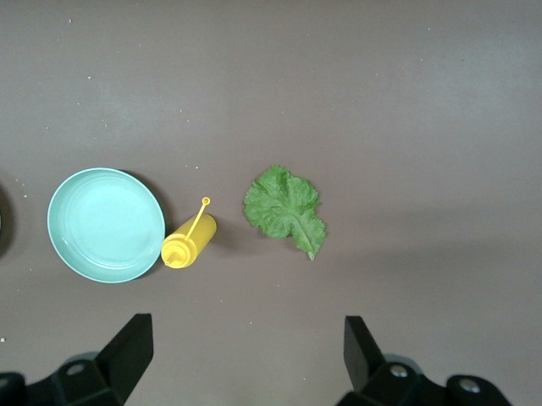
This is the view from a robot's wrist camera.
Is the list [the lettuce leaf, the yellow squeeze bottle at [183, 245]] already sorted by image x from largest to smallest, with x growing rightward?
yes
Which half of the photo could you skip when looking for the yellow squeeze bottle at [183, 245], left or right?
right
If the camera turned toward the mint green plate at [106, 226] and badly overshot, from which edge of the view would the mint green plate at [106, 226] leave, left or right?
right
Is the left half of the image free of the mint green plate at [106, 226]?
no
